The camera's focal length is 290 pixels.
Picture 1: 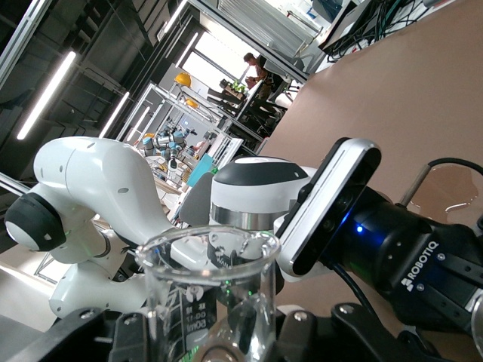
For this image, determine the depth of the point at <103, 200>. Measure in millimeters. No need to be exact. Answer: Close to 390 mm.
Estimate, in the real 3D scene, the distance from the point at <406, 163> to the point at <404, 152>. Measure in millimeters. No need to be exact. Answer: They're about 29 mm apart.
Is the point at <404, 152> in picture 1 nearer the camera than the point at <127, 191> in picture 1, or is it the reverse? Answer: The point at <127, 191> in picture 1 is closer to the camera.
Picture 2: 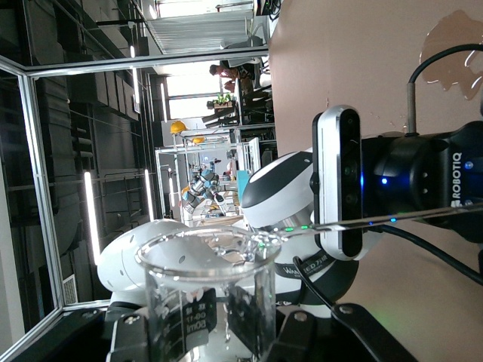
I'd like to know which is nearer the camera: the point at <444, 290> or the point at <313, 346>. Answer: The point at <313, 346> is closer.
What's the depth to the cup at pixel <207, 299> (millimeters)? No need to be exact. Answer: It's about 100 mm away.
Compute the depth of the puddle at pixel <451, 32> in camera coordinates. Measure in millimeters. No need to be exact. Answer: 336 mm or so.
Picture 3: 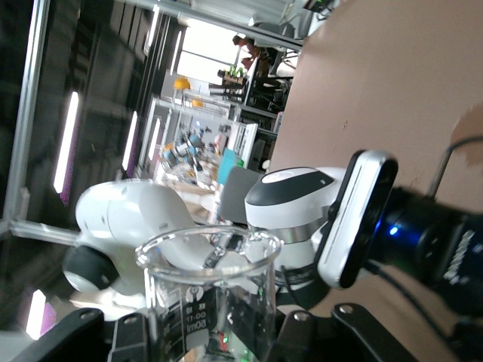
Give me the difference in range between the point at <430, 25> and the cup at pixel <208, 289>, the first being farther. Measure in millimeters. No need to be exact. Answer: 403 mm.
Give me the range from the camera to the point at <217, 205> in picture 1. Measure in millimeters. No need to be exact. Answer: Maybe 283 mm.
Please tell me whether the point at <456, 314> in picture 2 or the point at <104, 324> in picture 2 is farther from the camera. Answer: The farther one is the point at <456, 314> in picture 2.
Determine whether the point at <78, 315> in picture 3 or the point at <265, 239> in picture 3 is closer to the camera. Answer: The point at <78, 315> in picture 3 sits closer.
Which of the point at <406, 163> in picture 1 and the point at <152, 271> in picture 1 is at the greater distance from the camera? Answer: The point at <406, 163> in picture 1 is the more distant one.
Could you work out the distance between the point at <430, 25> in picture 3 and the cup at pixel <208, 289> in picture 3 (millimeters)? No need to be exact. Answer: ~608 mm
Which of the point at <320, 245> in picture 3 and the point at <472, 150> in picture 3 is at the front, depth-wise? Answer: The point at <320, 245> in picture 3 sits closer.
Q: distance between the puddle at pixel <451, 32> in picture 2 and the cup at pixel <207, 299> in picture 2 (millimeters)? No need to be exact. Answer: Approximately 408 mm.
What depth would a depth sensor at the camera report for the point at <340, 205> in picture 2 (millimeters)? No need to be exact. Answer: Maybe 183 mm.
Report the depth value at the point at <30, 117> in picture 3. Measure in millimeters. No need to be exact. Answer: The point at <30, 117> in picture 3 sits about 1227 mm away.
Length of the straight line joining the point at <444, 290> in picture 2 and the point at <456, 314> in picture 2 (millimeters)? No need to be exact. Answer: It comes to 30 mm.
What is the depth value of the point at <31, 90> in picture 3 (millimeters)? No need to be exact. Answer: 1205 mm from the camera.
